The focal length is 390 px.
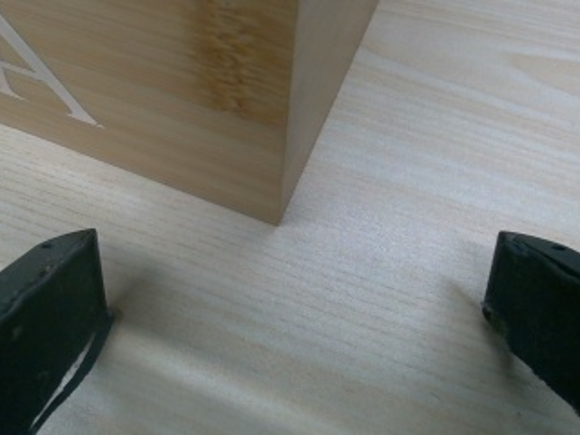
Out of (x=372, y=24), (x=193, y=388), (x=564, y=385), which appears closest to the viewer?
(x=564, y=385)

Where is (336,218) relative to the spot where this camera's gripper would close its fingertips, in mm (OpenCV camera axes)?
(16, -8, 28)

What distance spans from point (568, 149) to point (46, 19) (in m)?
0.18

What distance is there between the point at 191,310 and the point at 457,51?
6.34 inches

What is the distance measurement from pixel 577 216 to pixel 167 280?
0.473ft

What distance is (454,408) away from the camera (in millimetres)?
115

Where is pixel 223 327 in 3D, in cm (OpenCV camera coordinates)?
(-2.1, 3.4, 12.0)

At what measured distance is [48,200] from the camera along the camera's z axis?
0.14 metres

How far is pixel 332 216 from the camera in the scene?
0.460ft

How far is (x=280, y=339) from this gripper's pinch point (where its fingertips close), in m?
0.03

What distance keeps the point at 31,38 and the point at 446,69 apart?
159mm

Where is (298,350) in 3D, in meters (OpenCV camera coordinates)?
(0.002, 0.040, 0.119)

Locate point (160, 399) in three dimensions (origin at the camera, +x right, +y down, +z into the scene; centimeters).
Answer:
(-3.7, 5.2, 10.9)

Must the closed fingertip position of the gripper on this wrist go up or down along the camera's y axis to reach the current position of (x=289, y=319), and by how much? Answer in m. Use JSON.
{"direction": "down", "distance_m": 0.023}

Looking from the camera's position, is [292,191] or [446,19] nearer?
[292,191]

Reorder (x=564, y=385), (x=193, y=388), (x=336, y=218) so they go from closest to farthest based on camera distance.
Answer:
1. (x=564, y=385)
2. (x=193, y=388)
3. (x=336, y=218)

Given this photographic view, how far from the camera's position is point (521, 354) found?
91mm

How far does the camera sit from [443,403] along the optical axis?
0.12 meters

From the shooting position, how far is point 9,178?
139 mm

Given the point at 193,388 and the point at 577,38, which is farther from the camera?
the point at 577,38

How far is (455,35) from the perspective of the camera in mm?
189

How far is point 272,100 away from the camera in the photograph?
8.8 centimetres

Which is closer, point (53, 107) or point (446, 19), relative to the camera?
point (53, 107)

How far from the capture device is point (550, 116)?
16.8cm

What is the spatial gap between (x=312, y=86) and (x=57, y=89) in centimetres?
7.9

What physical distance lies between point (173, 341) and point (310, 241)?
0.180ft

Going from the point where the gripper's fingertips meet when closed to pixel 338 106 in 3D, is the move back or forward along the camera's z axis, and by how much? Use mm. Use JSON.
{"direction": "forward", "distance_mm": 51}
